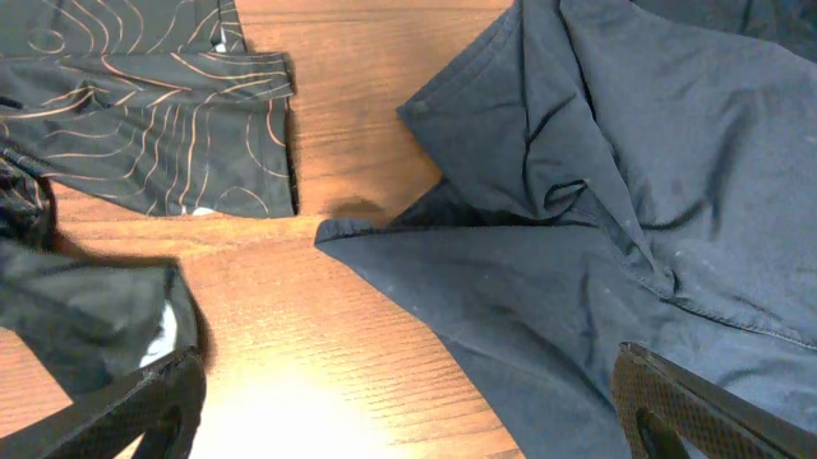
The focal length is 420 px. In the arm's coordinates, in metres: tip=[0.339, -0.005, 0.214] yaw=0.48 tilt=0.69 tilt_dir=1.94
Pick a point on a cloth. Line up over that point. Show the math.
Cloth: at (610, 228)
Where the gripper would land: (379, 350)
Error right in the image ≈ 0.176 m
Error up in the image ≈ 0.091 m
Image right, in the arm's axes = (cos(yaw), sin(yaw)) = (cos(0.48), sin(0.48)) = (0.887, 0.462)
Image up, in the arm's axes = (-sin(yaw), cos(yaw)) = (-0.462, 0.887)
Move = error right * image right + error up * image up = 0.176 * (0.887, 0.462) + 0.091 * (-0.462, 0.887) = (0.114, 0.162) m
Goal = tip + move = (0.339, -0.005) + (0.114, 0.162) = (0.453, 0.157) m
Distance to move = sqrt(0.114^2 + 0.162^2) = 0.198 m
Lined up before the move (within 0.02 m)? 0.198 >= 0.02, so no
